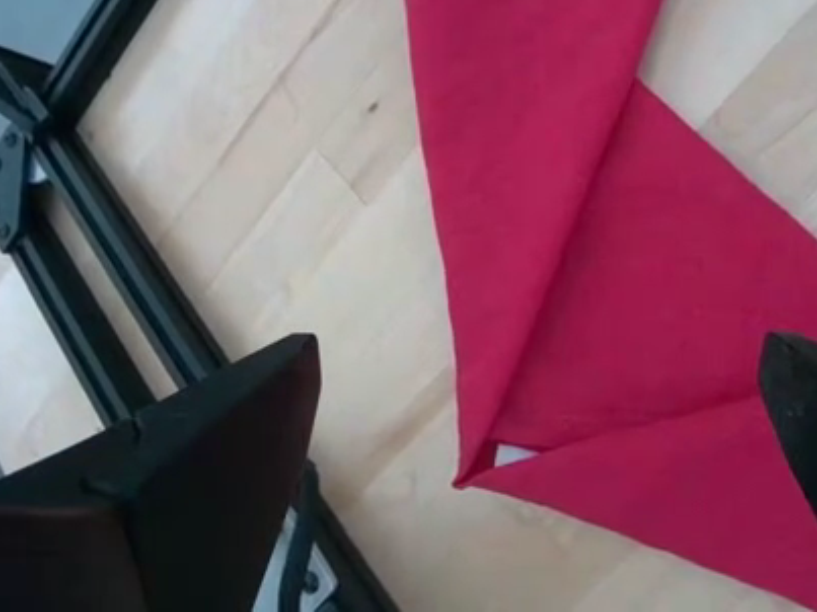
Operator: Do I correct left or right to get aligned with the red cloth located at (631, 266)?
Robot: Right, judging by the image.
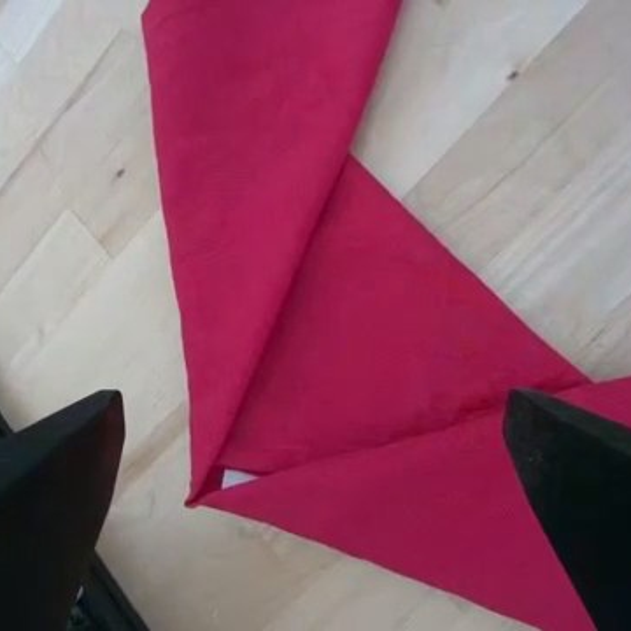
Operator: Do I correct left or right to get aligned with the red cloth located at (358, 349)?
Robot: Right, judging by the image.
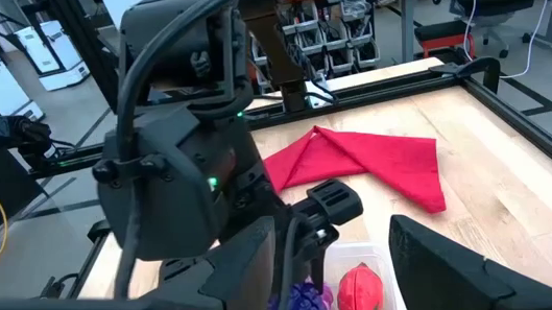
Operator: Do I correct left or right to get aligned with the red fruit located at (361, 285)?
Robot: Right, judging by the image.
